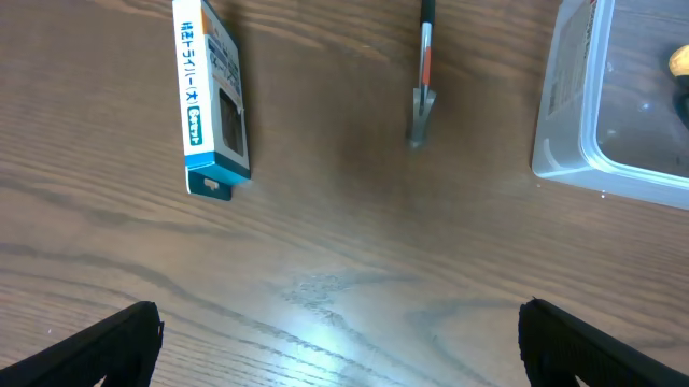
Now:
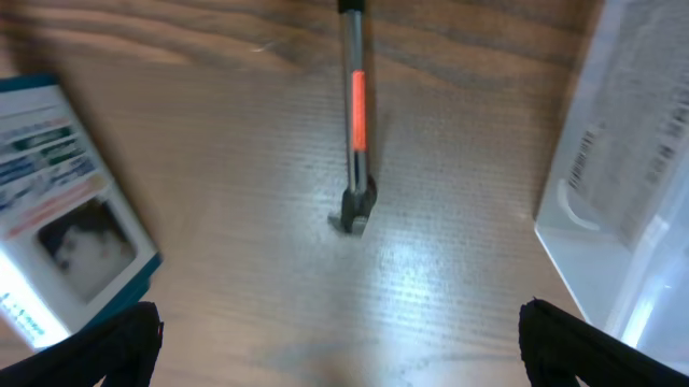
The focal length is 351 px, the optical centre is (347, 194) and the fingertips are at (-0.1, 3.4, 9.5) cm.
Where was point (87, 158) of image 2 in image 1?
[238, 87]
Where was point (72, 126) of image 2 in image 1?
[236, 64]
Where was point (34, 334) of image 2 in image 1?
[195, 144]
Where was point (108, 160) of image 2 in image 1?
[245, 97]
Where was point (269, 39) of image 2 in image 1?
[374, 42]
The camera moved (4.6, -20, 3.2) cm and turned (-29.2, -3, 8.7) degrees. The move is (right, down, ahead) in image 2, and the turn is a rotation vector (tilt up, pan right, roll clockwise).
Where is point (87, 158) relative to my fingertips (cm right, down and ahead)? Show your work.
In image 1: (238, 87)
Lens distortion: small
With the camera's turn undone = (238, 87) rotated by (29.2, 3, -8.7) degrees = (187, -138)
Parallax in y = -138 - 158 = -296 px
Pixels from centre = -138 - 194 = -332 px
Depth = (focal length · move down - pixels from centre · move ahead) / parallax = (351 · (-20) - (-332) · 3.2) / (-296) = (-7020 - (-1062.4)) / (-296) = -5957.6 / (-296) = 20.1 cm
Right of the camera ≈ -15.1 cm
Down from the camera ≈ -2.1 cm
From the fingertips = (right, down, depth) - fingertips = (-15.1, -2.1, 20.1) - (-0.1, 3.4, 9.5) = (-15.0, -5.5, 10.6) cm
Would the fingertips close on that exact spot? no
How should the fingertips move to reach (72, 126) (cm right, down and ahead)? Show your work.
In image 1: (236, 64)
Lens distortion: small
With the camera's turn undone = (236, 64) rotated by (29.2, 3, -8.7) degrees = (172, -179)
Parallax in y = -179 - 126 = -305 px
Pixels from centre = -179 - 194 = -373 px
Depth = (focal length · move down - pixels from centre · move ahead) / parallax = (351 · (-20) - (-373) · 3.2) / (-305) = (-7020 - (-1193.6)) / (-305) = -5826.4 / (-305) = 19.1 cm
Right of the camera ≈ -15.2 cm
Down from the camera ≈ -3.7 cm
From the fingertips = (right, down, depth) - fingertips = (-15.2, -3.7, 19.1) - (-0.1, 3.4, 9.5) = (-15.1, -7.1, 9.6) cm
Would the fingertips close on that exact spot? no
